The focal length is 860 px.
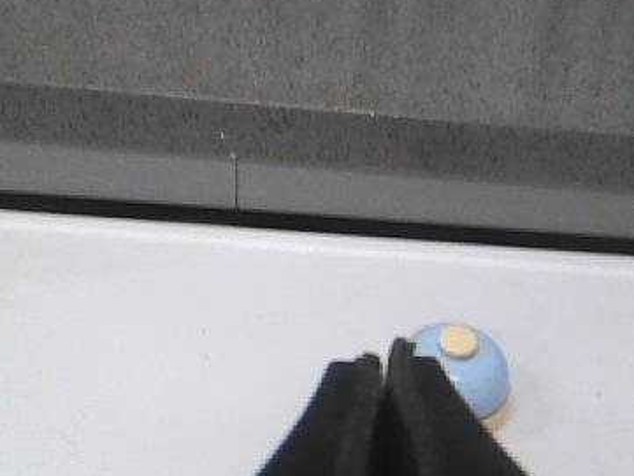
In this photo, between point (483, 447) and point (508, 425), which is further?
point (508, 425)

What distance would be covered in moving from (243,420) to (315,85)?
199 mm

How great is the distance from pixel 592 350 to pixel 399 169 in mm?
152

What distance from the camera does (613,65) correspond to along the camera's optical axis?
0.556 metres

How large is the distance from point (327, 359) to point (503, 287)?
125mm

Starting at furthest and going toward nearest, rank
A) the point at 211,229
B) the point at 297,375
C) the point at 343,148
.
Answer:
1. the point at 211,229
2. the point at 343,148
3. the point at 297,375

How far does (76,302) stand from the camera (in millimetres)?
486

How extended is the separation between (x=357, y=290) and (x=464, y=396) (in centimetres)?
11.4

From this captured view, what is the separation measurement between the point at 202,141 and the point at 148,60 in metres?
0.060

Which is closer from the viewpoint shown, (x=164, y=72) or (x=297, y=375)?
(x=297, y=375)

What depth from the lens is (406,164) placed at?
50.8cm

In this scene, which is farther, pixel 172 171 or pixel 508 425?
pixel 172 171

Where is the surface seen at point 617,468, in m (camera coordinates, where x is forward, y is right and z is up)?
(0.417, 0.146, -0.112)

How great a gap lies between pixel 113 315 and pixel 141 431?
3.23 inches

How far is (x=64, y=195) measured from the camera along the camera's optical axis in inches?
21.67

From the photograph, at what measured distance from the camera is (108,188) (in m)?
0.543

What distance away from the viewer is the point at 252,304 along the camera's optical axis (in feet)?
1.615

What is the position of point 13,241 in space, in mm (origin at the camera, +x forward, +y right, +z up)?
(522, -176, -2)

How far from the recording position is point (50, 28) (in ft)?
1.782

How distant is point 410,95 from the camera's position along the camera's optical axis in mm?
507

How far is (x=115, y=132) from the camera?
50.5 centimetres

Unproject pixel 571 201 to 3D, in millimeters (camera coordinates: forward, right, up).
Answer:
(526, 158, 23)

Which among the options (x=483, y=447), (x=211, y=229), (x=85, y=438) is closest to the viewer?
(x=483, y=447)
